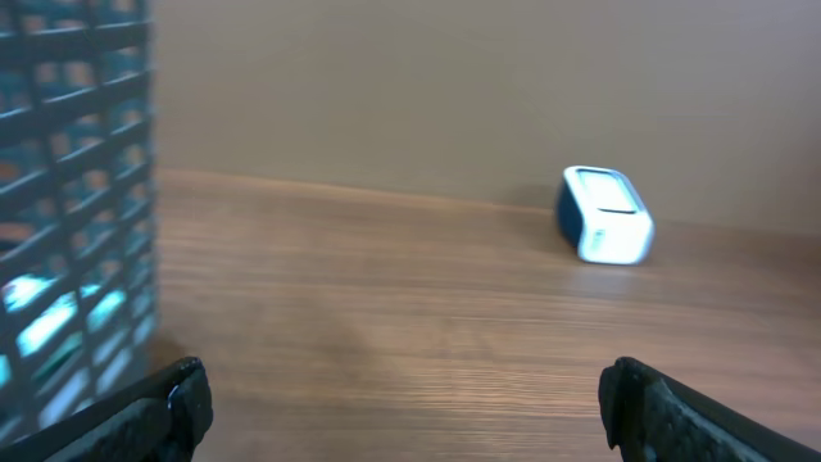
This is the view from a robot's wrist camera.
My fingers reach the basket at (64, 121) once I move thirteen centimetres to the left, four centimetres up and nine centimetres forward.
